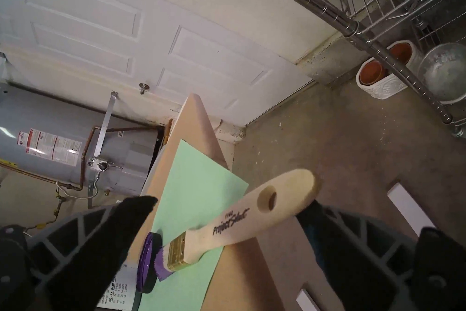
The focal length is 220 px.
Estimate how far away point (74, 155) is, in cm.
154.9
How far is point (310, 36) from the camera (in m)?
0.92
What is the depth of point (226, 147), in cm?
192.6
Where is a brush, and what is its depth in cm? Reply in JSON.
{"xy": [235, 224], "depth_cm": 10.8}
